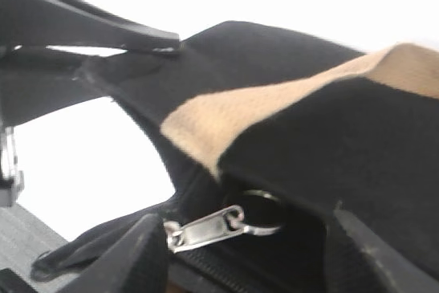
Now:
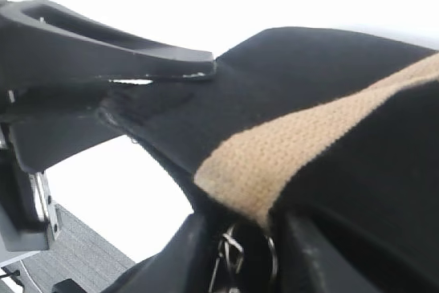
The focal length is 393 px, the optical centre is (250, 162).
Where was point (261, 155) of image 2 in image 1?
[219, 112]
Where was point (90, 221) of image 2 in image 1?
[35, 207]
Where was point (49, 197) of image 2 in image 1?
[15, 157]
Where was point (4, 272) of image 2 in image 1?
out of view
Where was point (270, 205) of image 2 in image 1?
[223, 151]
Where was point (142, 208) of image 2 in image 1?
[92, 193]
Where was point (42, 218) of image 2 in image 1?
[6, 177]
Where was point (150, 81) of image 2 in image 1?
[125, 51]
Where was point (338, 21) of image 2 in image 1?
[287, 25]
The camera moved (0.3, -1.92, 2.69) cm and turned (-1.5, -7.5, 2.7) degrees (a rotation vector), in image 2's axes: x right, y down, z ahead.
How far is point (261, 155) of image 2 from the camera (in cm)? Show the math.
In image 1: (219, 112)
Lens distortion: small
Without the rotation = (219, 112) rotated by (1.5, 7.5, -2.7) degrees = (268, 102)
Shift in y = 102 - 155 = -53 px
Pixels from centre = 102 - 162 = -60 px
Depth = (focal length * move down - pixels from centre * move ahead) / shift = (393 * (-1.92) - (-60) * 2.69) / (-53) = (-754.56 - (-161.4)) / (-53) = -593.16 / (-53) = 11.2 cm
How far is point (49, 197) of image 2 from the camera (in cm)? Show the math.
In image 1: (15, 157)
Lens distortion: small
Without the rotation = (15, 157) rotated by (1.5, 7.5, -2.7) degrees = (80, 157)
Shift in y = 157 - 197 = -40 px
Pixels from centre = 157 - 162 = -5 px
Depth = (focal length * move down - pixels from centre * move ahead) / shift = (393 * (-1.92) - (-5) * 2.69) / (-40) = (-754.56 - (-13.45)) / (-40) = -741.11 / (-40) = 18.5 cm
